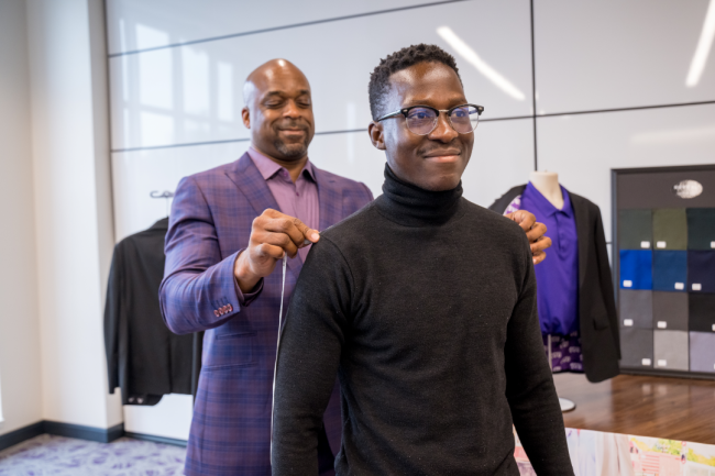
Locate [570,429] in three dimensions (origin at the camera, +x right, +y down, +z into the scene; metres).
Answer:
(0.70, 0.63, 1.78)

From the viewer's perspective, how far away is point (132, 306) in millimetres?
2904

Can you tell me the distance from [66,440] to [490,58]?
3.64m

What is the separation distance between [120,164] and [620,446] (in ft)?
11.1

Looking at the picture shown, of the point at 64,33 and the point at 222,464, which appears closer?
the point at 222,464

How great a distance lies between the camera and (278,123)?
5.19 feet

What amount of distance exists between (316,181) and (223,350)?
57 centimetres

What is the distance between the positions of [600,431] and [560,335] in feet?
1.60

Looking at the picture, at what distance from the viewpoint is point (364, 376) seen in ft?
3.35

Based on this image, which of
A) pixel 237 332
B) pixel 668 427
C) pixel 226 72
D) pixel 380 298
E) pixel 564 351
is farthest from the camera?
pixel 226 72

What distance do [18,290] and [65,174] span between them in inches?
33.3

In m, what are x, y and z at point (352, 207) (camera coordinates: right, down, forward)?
(-0.02, -0.10, 1.68)

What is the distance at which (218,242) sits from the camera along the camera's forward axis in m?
1.48

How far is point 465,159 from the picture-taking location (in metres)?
1.05

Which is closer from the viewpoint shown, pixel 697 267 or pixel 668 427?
pixel 668 427

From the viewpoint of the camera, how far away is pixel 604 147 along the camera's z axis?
101 inches

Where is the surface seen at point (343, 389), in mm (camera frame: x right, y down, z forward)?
(-27, 302, 1070)

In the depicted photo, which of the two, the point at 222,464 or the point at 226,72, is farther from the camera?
the point at 226,72

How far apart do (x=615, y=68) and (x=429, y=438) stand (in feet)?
7.30

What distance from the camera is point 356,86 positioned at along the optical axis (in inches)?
121

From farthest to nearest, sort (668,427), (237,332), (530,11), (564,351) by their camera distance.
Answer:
(530,11) → (564,351) → (668,427) → (237,332)

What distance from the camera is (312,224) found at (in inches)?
63.1

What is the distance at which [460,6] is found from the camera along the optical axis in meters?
2.80
